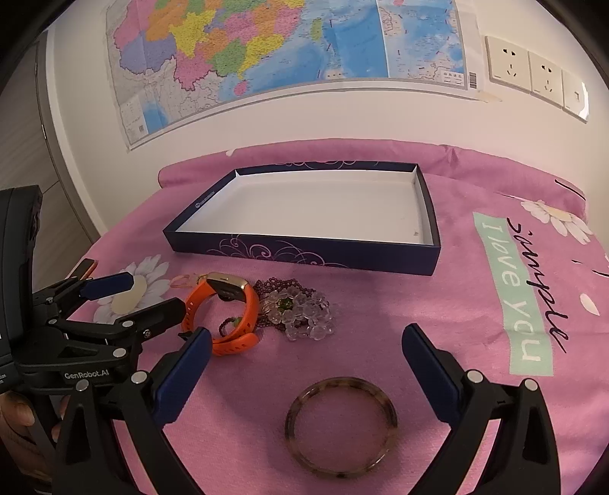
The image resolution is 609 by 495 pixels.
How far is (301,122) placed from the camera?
14.94 inches

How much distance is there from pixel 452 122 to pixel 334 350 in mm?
393

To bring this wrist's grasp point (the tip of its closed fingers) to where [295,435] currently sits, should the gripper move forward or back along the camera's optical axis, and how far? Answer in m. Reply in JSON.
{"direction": "back", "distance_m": 0.021}

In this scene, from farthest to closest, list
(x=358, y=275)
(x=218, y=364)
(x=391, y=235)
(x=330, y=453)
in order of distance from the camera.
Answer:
1. (x=391, y=235)
2. (x=358, y=275)
3. (x=218, y=364)
4. (x=330, y=453)

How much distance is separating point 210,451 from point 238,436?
0.076ft

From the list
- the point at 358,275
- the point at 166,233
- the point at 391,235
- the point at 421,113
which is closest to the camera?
the point at 358,275

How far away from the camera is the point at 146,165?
58.0 cm

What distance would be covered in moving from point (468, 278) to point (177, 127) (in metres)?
0.659

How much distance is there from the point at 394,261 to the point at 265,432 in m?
0.154

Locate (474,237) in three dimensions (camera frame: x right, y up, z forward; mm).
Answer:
(179, 28, 200)

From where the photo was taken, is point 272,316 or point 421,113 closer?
point 272,316

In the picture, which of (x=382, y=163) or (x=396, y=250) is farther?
(x=382, y=163)

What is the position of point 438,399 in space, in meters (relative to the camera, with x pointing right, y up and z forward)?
(0.049, -0.051, 0.066)

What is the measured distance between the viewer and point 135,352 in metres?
0.087

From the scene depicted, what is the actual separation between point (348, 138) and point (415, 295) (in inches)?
12.77

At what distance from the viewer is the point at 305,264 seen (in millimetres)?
212

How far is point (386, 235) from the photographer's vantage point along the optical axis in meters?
0.223

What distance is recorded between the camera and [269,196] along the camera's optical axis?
0.327 metres

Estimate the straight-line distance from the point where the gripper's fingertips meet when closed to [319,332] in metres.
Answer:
0.028

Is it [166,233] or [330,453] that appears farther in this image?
[166,233]

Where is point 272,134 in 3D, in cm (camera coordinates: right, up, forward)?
(-6.6, 25.8, 41.3)

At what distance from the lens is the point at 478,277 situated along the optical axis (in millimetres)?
164

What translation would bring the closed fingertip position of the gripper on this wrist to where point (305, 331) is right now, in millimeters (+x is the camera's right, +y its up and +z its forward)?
(-1, -10, 28)

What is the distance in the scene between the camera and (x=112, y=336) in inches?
3.36

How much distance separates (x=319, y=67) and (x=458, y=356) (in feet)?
1.437

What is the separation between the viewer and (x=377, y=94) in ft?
0.981

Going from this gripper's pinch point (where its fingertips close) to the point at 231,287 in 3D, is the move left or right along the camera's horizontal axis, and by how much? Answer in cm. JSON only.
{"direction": "left", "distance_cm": 5.8}
